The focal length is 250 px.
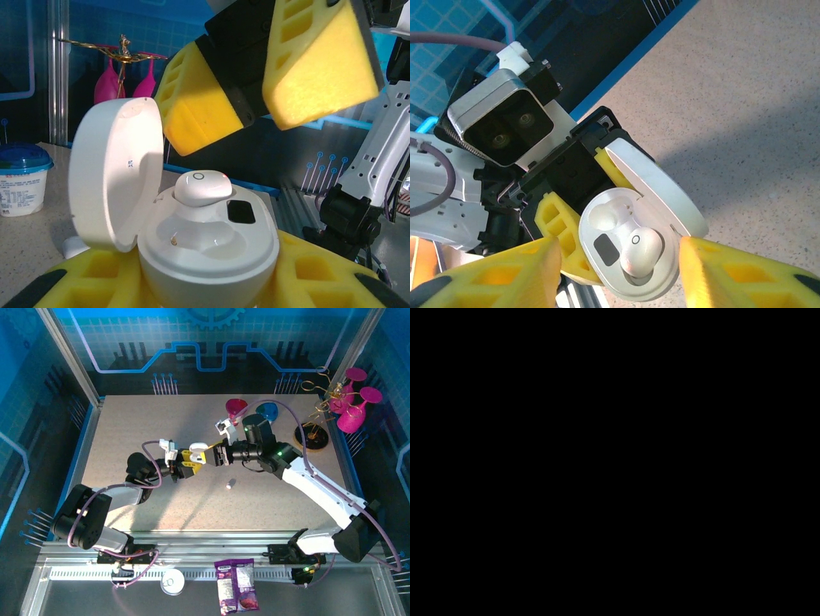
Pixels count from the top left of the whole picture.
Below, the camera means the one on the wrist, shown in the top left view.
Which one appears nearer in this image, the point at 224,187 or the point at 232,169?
the point at 224,187

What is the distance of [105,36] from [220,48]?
0.680 m

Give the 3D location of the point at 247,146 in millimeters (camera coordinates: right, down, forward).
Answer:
(128, -21, 749)

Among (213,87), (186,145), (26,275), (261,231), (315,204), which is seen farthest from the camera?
(315,204)

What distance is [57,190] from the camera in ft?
1.743

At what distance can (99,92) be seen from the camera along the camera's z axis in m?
0.642

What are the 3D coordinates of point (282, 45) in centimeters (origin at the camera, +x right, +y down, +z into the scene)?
(2.5, -3.5, 8.0)

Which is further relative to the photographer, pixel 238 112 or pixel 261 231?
pixel 238 112

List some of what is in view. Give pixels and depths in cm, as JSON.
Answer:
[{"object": "charging case", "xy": [208, 257], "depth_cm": 5.9}]

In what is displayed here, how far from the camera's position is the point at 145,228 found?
0.231ft

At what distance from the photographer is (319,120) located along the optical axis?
2.301ft

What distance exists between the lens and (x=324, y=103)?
7.7 centimetres

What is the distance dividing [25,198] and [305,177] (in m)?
0.697

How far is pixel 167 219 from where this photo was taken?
7.5 centimetres

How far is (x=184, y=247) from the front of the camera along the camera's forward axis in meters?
0.064

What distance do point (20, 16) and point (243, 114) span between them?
71.5cm

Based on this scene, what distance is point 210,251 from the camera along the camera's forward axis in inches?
2.47

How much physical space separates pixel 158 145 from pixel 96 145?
4.7 centimetres
